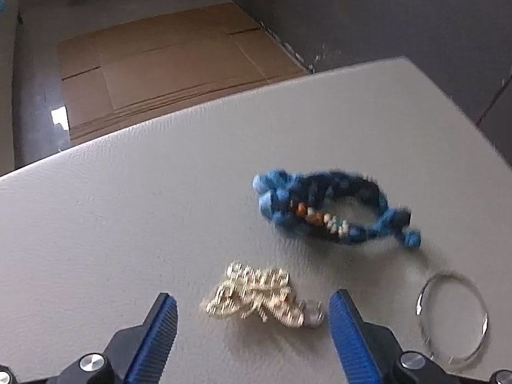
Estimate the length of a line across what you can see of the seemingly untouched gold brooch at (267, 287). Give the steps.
Actual size ≈ 2.5 cm
Edges: (262, 321), (270, 268)
Size in pixels = √((270 − 262)² + (321 − 268)²) = 54 px
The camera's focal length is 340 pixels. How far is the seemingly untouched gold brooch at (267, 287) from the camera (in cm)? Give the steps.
Depth = focal length × actual size ÷ size in pixels = 340 × 2.5 ÷ 54 = 15.7 cm
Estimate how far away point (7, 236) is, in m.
0.15
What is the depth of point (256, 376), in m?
0.13
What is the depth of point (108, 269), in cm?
14.7
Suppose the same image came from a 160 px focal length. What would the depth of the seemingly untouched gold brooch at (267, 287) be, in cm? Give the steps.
Depth = focal length × actual size ÷ size in pixels = 160 × 2.5 ÷ 54 = 7.4 cm
